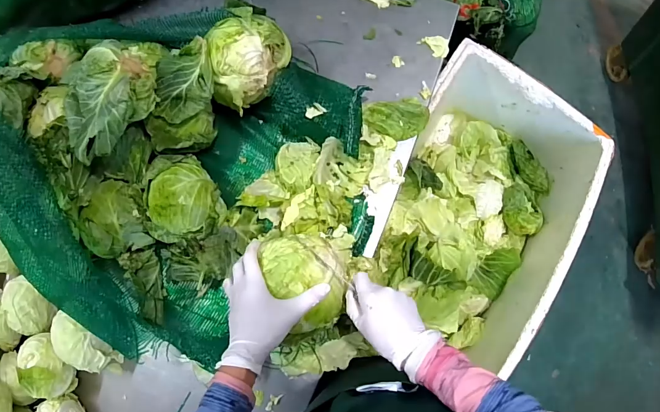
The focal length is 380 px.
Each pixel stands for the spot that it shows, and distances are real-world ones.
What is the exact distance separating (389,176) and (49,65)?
62.3 cm

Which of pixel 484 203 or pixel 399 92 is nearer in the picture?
pixel 399 92

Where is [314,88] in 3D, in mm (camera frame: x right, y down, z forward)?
(-24, -197, 615)

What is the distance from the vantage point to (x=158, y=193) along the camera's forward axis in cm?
53.4

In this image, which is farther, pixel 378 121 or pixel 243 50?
pixel 378 121

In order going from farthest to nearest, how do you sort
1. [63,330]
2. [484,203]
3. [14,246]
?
[484,203]
[63,330]
[14,246]

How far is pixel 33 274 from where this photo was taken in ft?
1.449

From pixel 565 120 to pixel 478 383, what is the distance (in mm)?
688

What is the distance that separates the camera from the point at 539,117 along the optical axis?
81.7cm

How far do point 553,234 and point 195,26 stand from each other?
0.865 metres

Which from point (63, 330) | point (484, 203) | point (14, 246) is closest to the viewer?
point (14, 246)

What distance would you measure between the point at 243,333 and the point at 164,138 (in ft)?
1.119

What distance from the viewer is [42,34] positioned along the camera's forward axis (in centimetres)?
46.4

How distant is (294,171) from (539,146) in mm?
723

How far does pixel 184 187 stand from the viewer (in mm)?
521

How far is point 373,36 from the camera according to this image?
0.671m

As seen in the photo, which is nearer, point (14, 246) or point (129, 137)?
point (14, 246)

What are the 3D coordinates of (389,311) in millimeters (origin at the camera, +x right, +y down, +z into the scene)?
(70, 123, 427)

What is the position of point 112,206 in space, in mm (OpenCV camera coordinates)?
(-343, -4, 527)

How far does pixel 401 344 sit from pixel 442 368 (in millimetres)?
55

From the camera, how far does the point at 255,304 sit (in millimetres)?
428

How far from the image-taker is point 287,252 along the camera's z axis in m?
0.466

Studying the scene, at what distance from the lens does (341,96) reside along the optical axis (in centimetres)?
60.1
